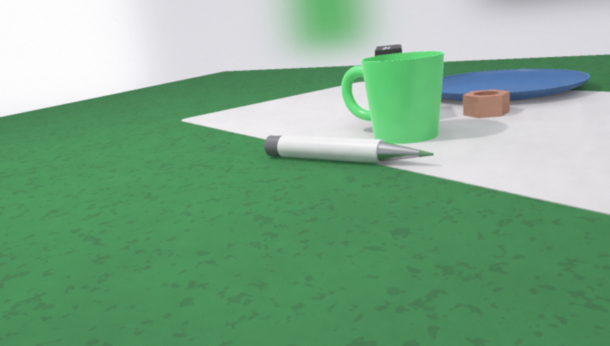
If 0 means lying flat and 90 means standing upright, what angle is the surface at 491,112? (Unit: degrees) 90
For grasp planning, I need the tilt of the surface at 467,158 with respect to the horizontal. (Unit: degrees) 0
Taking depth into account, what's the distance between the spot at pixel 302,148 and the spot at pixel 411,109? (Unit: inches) 4
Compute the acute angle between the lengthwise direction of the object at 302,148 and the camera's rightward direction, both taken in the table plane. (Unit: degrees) 33
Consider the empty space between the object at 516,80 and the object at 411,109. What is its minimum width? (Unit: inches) 4
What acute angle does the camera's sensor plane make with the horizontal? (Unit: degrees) 74
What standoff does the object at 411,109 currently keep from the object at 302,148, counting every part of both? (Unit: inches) 2
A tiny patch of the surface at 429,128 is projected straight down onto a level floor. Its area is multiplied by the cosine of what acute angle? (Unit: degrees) 84
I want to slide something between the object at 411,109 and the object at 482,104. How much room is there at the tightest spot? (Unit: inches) 2
